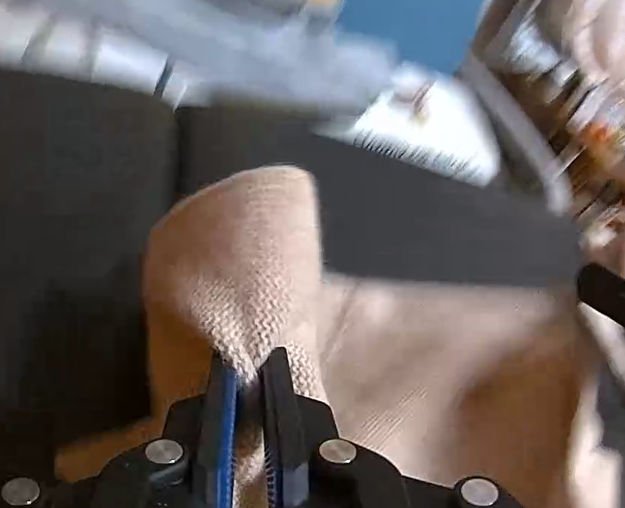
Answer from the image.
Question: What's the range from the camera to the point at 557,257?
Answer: 57.4 cm

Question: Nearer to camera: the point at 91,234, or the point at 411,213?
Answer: the point at 91,234

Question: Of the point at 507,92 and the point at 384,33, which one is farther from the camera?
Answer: the point at 507,92

